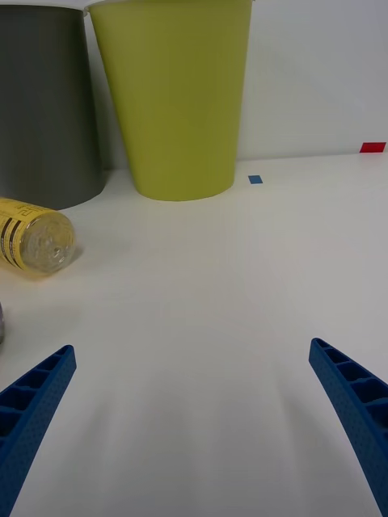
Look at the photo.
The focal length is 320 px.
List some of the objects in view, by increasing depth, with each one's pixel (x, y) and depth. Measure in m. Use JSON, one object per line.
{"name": "yellow plastic bottle", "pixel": [38, 240], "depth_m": 0.289}
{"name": "yellow-green bin", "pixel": [175, 69], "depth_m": 0.349}
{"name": "dark gray bin", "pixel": [50, 155], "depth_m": 0.406}

